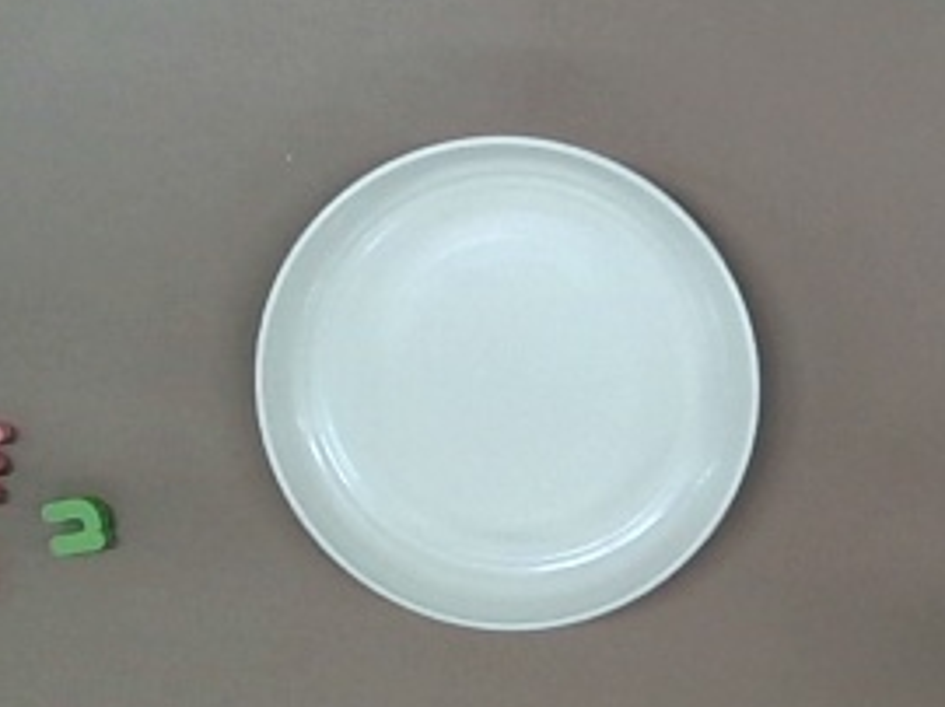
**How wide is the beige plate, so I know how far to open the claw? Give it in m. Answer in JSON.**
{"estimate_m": 0.200}

